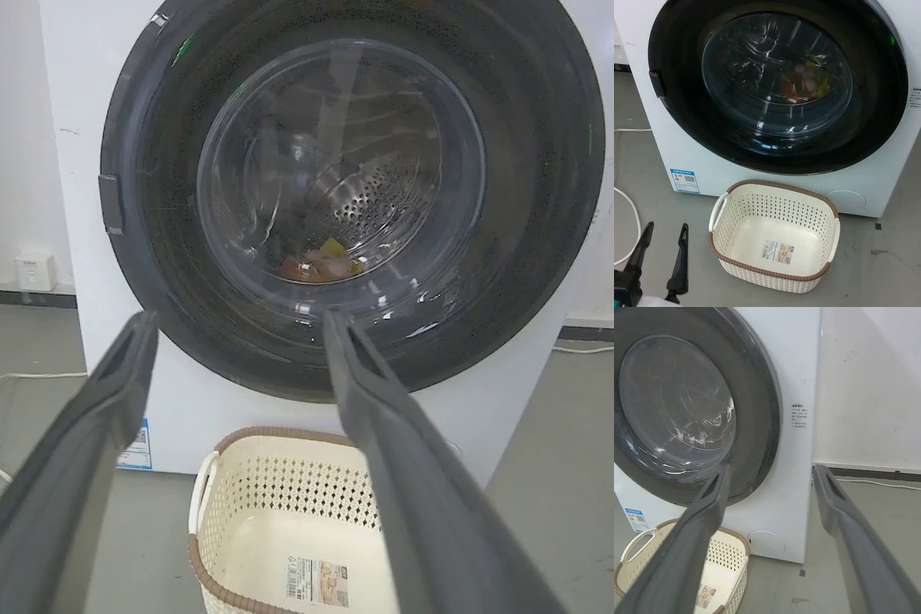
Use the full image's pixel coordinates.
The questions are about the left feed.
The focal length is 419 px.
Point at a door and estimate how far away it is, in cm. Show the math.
Position in the image: (542, 171)
Edge pixels: (104, 200), (596, 200)
Apparent size = 596 - 104 = 492 px
True size ≈ 48.8 cm
Distance = focal length × true size / apparent size = 419 × 48.8 / 492 = 41.6 cm
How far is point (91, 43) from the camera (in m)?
0.404
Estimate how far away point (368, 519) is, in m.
0.611
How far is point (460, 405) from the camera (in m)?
0.573
